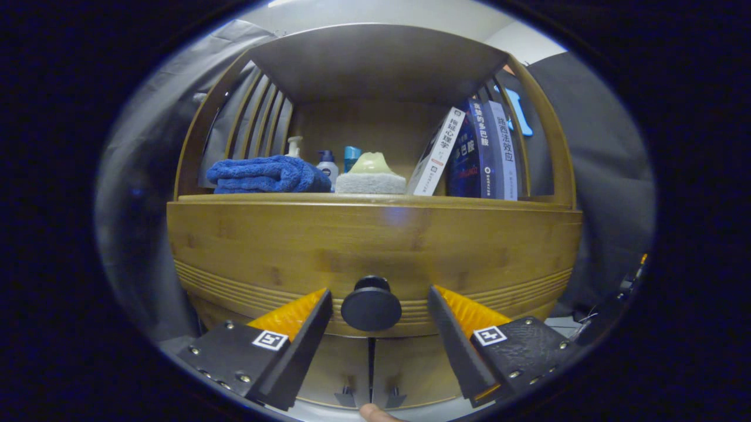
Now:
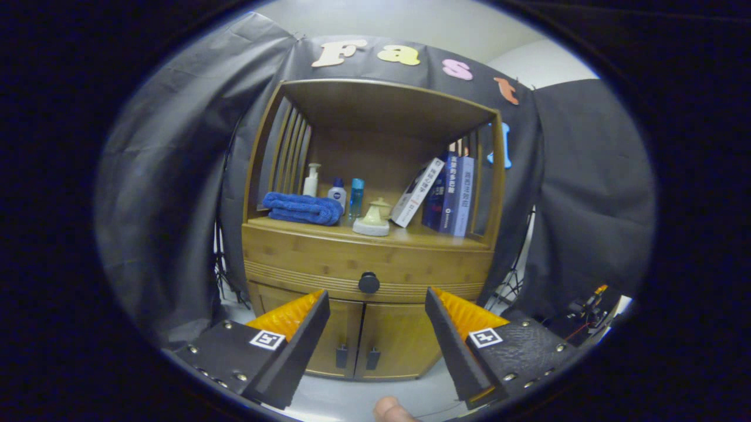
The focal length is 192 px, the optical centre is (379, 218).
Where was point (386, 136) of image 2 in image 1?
[385, 102]
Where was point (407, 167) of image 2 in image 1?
[418, 134]
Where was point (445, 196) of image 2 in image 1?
[479, 151]
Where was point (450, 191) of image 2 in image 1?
[484, 143]
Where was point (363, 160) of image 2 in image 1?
[359, 131]
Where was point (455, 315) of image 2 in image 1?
on the gripper
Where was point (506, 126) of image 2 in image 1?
[515, 95]
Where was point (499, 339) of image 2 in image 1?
on the gripper
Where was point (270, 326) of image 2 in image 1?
on the gripper
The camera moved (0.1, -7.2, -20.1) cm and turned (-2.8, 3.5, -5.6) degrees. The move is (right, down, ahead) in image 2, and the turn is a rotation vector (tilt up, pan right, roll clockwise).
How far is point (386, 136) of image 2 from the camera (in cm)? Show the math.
In image 1: (385, 102)
Lens distortion: too large to triangulate
Depth: about 67.3 cm
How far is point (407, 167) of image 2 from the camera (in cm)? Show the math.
In image 1: (418, 134)
Lens distortion: too large to triangulate
Depth: about 69.6 cm
